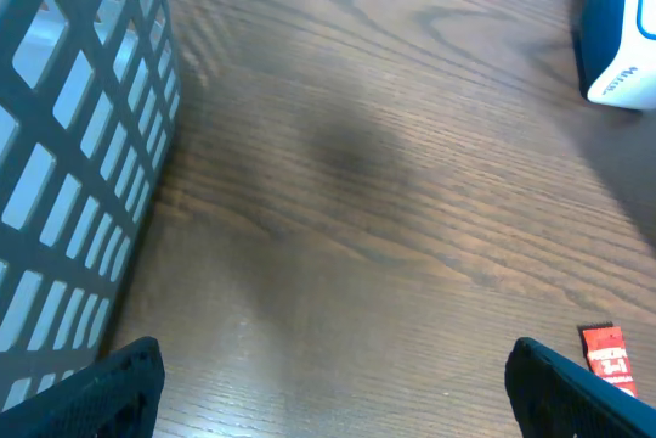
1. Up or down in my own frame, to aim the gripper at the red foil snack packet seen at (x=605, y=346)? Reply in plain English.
To aim directly at the red foil snack packet seen at (x=605, y=346), the end effector must shift, in its own frame, down.
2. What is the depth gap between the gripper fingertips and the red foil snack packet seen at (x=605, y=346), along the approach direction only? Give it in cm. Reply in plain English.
Projected onto the approach axis, the distance from the fingertips to the red foil snack packet seen at (x=605, y=346) comes to 16.0 centimetres.
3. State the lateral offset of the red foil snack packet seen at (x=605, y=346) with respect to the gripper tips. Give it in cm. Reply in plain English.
The TCP must translate sideways to align with the red foil snack packet seen at (x=605, y=346), by 21.4 centimetres to the right.
